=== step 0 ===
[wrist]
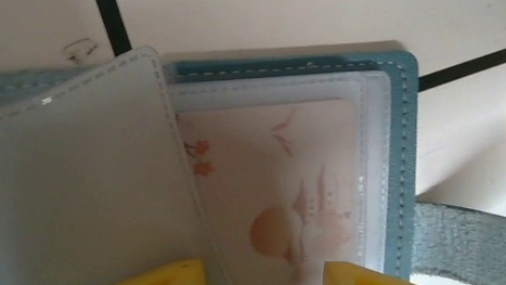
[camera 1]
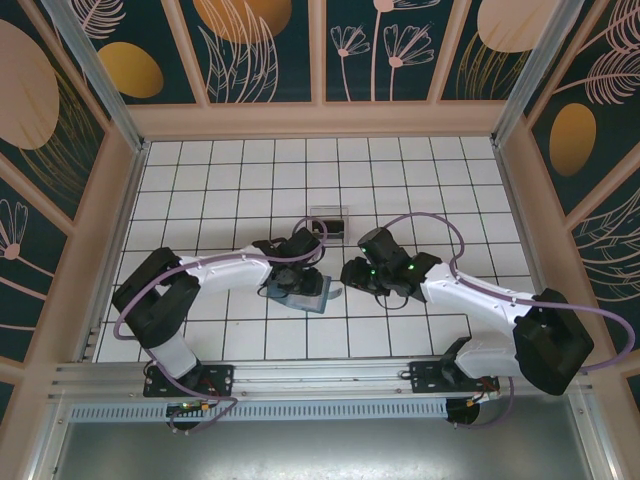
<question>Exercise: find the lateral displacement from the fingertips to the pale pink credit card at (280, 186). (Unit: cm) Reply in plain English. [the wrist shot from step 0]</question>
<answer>Should be 0.4 cm to the right.</answer>
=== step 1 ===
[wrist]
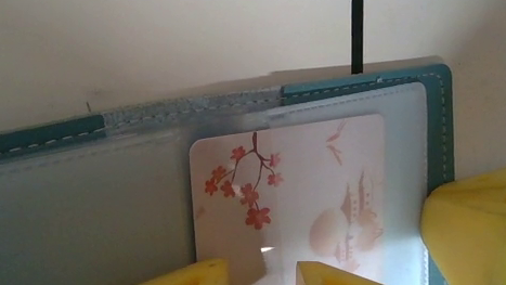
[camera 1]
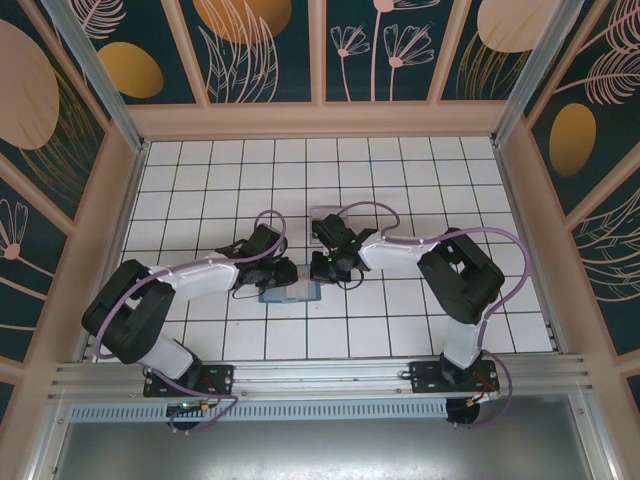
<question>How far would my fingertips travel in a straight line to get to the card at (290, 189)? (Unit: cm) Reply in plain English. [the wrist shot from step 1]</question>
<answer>My estimate: 2.6 cm.</answer>
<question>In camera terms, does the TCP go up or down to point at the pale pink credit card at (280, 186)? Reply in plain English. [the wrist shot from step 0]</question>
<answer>Nudge it up.</answer>
